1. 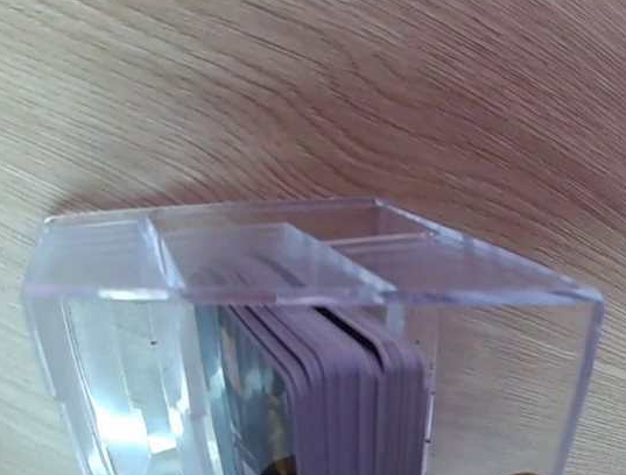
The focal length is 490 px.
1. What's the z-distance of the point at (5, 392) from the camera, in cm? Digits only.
13.5
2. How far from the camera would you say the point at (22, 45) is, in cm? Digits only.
10.8
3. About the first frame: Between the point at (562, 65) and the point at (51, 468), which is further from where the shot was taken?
point at (51, 468)
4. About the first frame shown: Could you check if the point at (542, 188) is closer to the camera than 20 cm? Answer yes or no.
yes
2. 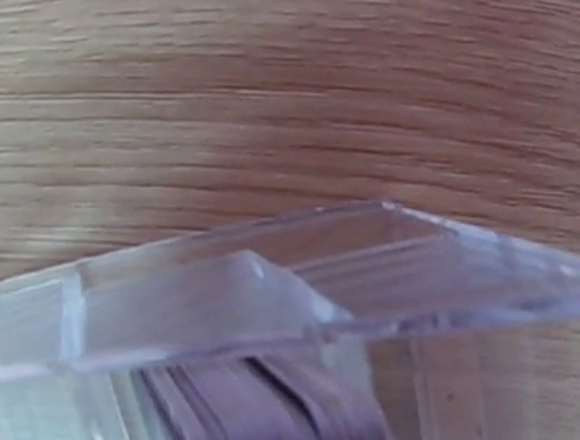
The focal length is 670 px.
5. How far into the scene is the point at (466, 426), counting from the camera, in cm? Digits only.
12.7
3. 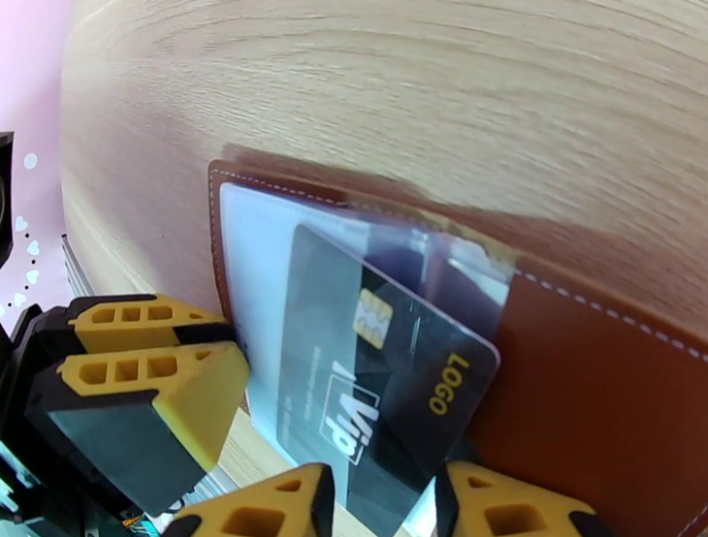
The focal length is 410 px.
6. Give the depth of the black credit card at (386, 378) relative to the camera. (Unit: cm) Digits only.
8.8
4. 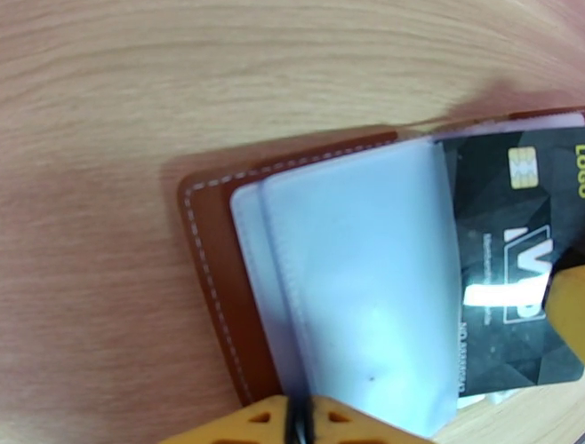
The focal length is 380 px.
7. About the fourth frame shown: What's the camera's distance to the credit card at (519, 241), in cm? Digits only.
9.3
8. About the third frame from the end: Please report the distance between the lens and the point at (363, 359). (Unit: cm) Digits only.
12.5
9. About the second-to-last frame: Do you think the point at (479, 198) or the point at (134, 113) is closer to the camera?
point at (479, 198)
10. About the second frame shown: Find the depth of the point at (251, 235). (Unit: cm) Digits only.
12.3
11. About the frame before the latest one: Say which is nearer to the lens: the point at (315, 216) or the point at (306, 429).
point at (315, 216)
